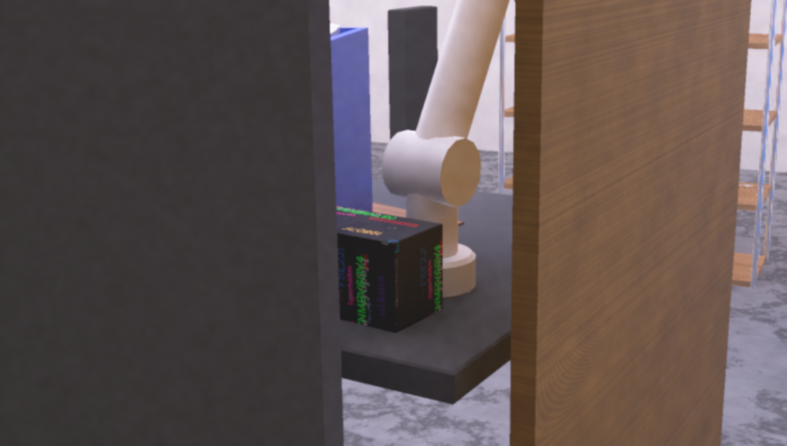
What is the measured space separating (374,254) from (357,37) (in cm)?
33.2

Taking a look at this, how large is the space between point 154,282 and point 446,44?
40.2cm

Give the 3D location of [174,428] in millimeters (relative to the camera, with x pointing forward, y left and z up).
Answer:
(702, 146, -137)

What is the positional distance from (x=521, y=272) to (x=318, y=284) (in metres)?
0.18

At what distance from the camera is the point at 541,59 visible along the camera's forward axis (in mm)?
688

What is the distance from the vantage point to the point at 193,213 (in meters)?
0.65

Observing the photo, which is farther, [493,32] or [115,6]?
[493,32]

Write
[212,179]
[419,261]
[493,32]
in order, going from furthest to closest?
[493,32] → [419,261] → [212,179]

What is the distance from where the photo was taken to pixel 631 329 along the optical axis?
3.022 ft

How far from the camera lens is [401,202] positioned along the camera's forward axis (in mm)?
1312

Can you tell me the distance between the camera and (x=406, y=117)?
3065mm

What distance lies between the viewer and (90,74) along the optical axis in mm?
667

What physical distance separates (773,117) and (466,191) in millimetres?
2300

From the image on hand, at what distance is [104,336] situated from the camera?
71.8 centimetres

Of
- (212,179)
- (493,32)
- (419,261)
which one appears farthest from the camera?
(493,32)

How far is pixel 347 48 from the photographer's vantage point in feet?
3.54

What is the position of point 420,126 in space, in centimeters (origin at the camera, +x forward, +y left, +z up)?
(95.2, -2.5, 8.7)

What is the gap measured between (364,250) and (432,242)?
0.209ft

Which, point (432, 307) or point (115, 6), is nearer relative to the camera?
point (115, 6)

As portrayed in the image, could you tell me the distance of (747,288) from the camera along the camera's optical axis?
294.9cm

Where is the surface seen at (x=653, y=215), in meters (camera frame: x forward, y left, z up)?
(0.936, -0.231, 0.007)

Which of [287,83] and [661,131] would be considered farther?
[661,131]

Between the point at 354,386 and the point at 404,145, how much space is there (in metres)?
1.47
